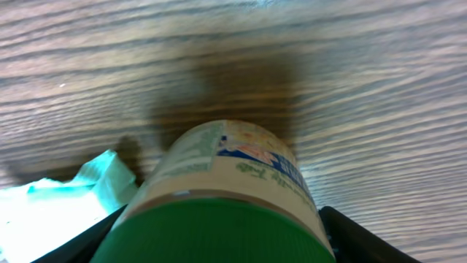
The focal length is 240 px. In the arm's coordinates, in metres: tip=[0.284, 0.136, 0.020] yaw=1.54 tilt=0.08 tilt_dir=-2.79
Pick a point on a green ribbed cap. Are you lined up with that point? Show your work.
Green ribbed cap: pixel (195, 230)
Going straight down, the gripper lands at: (233, 179)
Offset right in the picture ≈ -0.007 m
Offset up in the picture ≈ 0.026 m, ignoring height (the point only appears below the landing spot because of the viewpoint)
Picture right, in the arm's axes = (cos(yaw), sin(yaw)) = (cos(1.54), sin(1.54)) = (0.031, 1.000)
Picture up, in the arm's axes = (-sin(yaw), cos(yaw)) = (-1.000, 0.031)
Move = offset right · picture right + offset up · picture up = -0.007 · (0.031, 1.000) + 0.026 · (-1.000, 0.031) = (-0.026, -0.006) m
New position = tip + move = (0.284, 0.136) + (-0.026, -0.006) = (0.258, 0.130) m
Distance to move = √((-0.026)² + (-0.006)²) = 0.027 m
Lined up (within 0.02 m)? 0.027 ≥ 0.02, so no
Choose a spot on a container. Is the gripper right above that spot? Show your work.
Container: pixel (221, 208)
Going straight down, the gripper lands at: (233, 179)
Offset right in the picture ≈ -0.001 m
Offset up in the picture ≈ 0.028 m, ignoring height (the point only appears below the landing spot because of the viewpoint)
Picture right, in the arm's axes = (cos(yaw), sin(yaw)) = (cos(1.54), sin(1.54)) = (0.031, 1.000)
Picture up, in the arm's axes = (-sin(yaw), cos(yaw)) = (-1.000, 0.031)
Move = offset right · picture right + offset up · picture up = -0.001 · (0.031, 1.000) + 0.028 · (-1.000, 0.031) = (-0.028, 0.000) m
New position = tip + move = (0.284, 0.136) + (-0.028, 0.000) = (0.256, 0.136) m
Distance to move = √((-0.028)² + 0.000²) = 0.028 m
Lined up (within 0.02 m)? 0.028 ≥ 0.02, so no
